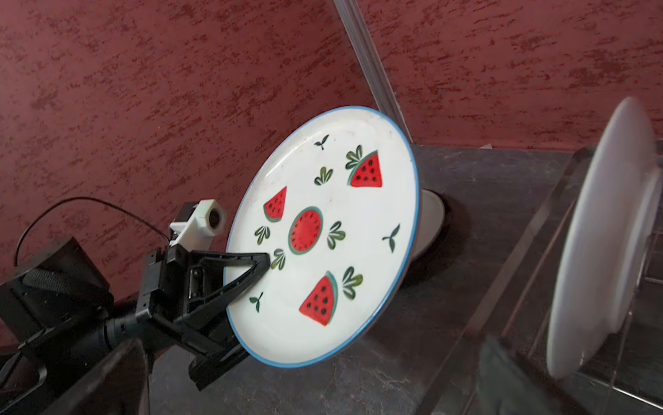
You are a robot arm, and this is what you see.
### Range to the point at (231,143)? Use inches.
approx. 26.8 in

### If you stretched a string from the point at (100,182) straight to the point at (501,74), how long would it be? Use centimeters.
approx. 72.3 cm

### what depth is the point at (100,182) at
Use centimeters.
approx. 57.2 cm

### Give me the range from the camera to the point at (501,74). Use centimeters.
approx. 59.2 cm

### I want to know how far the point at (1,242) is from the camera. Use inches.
approx. 20.4 in

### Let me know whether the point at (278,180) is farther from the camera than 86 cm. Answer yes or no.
no

